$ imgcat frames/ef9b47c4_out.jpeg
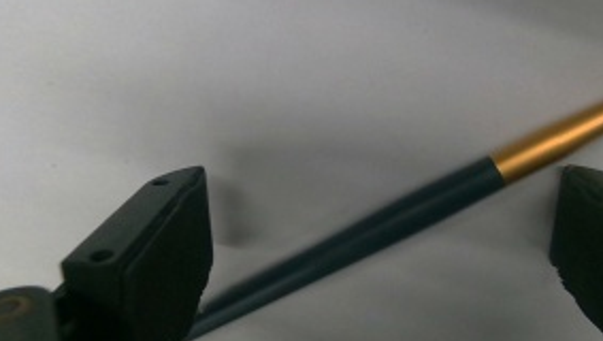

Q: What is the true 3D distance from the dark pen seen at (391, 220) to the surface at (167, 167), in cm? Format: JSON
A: {"value_cm": 5.2}
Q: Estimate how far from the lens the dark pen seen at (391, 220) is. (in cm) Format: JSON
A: {"value_cm": 9.9}
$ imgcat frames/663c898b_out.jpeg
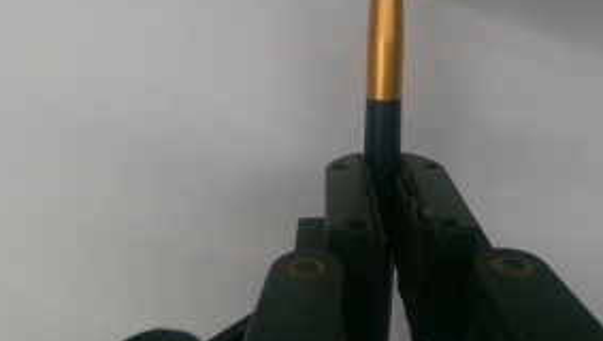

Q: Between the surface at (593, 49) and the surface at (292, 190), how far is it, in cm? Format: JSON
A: {"value_cm": 8.8}
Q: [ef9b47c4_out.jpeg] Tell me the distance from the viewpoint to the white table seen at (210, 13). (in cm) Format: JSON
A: {"value_cm": 9.8}
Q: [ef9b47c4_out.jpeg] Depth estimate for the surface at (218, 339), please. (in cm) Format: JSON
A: {"value_cm": 11.7}
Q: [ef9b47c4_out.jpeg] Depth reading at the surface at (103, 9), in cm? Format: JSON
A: {"value_cm": 10.1}
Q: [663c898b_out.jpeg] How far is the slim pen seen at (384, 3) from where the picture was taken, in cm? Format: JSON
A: {"value_cm": 7.8}
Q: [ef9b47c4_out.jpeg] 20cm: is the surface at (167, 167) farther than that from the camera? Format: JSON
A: {"value": false}
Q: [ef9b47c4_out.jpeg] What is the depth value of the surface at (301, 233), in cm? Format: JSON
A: {"value_cm": 10.6}
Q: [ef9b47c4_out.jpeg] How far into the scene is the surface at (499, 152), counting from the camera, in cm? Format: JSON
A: {"value_cm": 9.5}
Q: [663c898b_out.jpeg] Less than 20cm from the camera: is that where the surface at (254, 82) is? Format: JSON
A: {"value": true}
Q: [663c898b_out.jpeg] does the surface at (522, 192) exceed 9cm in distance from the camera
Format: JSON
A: {"value": true}
